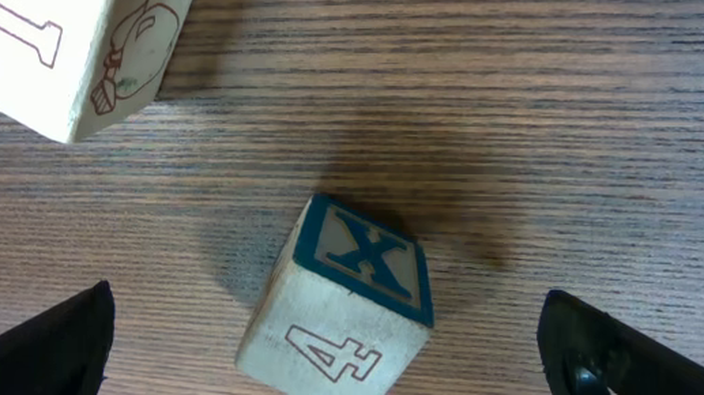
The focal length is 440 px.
Question: How far from the tips of my gripper is the loose blue-X cream cube @ (345,301)? Round it. Tell me briefly.
Answer: About 2 cm.

